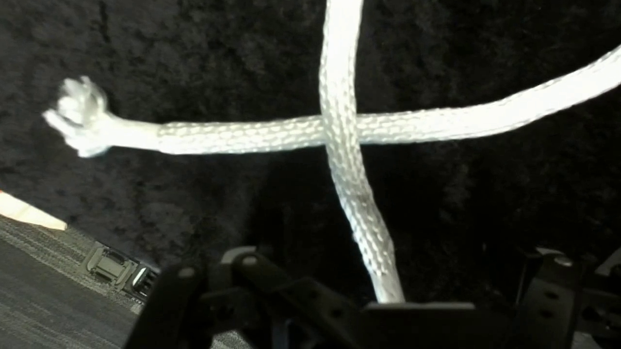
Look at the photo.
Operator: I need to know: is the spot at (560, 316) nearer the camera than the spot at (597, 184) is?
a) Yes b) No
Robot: a
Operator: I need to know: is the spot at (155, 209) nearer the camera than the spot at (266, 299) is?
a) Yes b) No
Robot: b
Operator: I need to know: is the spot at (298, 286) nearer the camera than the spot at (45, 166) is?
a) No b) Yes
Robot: b
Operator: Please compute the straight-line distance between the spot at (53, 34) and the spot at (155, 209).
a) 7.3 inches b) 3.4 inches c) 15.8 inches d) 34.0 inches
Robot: b
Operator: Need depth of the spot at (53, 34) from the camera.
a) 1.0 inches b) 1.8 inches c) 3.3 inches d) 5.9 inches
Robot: d
